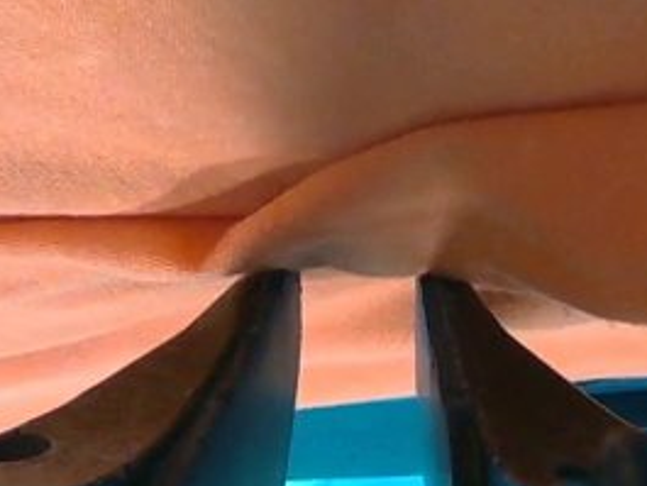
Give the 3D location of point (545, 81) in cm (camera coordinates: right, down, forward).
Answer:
(2.4, -1.7, 10.1)

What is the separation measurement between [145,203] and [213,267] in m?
0.01

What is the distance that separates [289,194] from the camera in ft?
0.40

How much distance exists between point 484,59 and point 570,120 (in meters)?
0.01

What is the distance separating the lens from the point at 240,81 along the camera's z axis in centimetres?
10.4

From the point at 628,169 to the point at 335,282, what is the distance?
53 millimetres

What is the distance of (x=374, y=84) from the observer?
10.3 centimetres

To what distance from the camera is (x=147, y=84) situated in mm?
106

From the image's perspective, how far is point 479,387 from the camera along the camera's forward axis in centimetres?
9.1

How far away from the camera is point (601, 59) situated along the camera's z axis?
0.10 m

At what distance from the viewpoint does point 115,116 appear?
11.2 cm

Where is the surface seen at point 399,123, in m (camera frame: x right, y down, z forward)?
(0.009, -0.014, 0.110)

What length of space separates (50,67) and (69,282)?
0.05 m

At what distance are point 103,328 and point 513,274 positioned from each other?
78 mm

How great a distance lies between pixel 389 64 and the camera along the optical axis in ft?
0.33

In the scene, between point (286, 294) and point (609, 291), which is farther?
point (286, 294)

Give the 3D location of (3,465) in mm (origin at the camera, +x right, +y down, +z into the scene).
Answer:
(-23, 16, 72)

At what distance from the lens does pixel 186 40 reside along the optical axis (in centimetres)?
9.9

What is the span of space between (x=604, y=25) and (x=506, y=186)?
0.02 m
